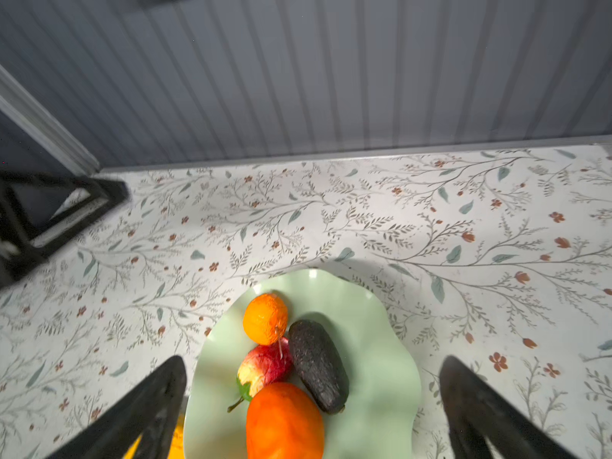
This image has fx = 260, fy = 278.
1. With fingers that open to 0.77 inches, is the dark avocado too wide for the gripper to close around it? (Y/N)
Y.
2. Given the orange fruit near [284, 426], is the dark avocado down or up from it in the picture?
Up.
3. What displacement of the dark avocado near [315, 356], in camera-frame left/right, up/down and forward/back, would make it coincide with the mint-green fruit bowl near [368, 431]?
2.0 inches right; 2.4 inches down; 0.7 inches back.
